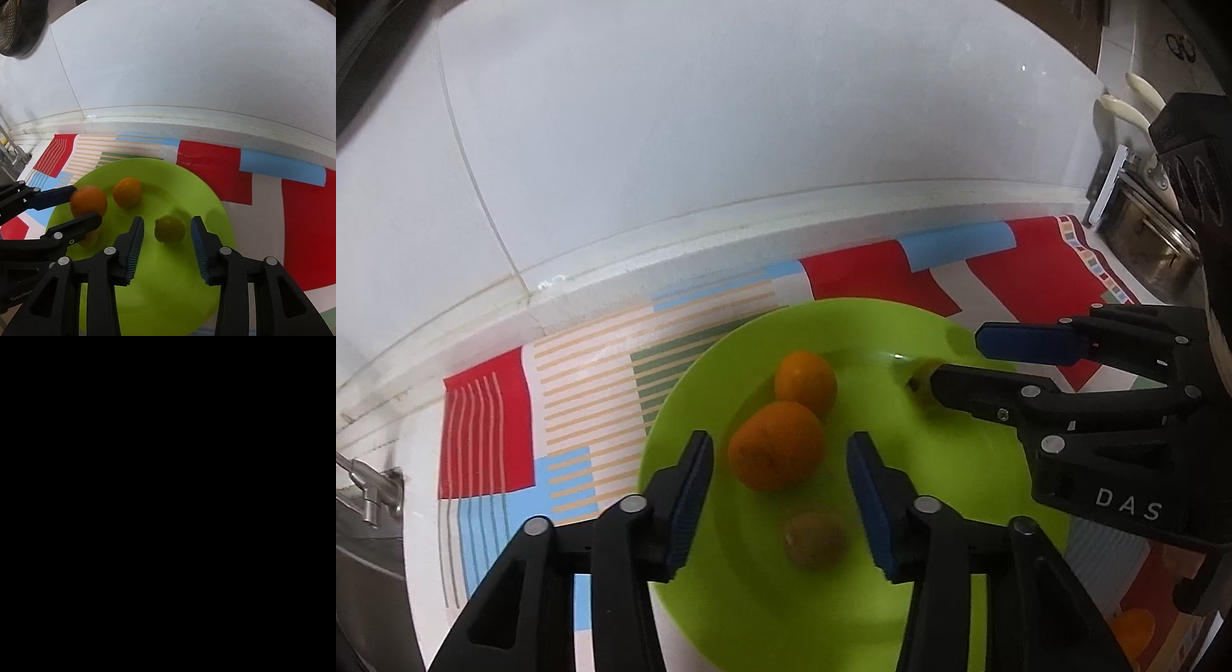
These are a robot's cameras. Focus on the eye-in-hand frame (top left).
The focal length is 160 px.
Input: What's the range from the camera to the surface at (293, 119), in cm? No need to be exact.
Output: It's 16 centimetres away.
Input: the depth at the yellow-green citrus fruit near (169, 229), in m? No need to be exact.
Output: Roughly 0.13 metres from the viewpoint.
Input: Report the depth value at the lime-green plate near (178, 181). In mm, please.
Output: 180 millimetres, roughly.
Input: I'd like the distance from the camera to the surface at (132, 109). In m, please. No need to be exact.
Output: The camera is 0.23 metres from the surface at (132, 109).
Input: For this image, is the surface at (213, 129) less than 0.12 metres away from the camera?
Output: nope
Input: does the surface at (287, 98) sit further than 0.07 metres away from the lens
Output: yep
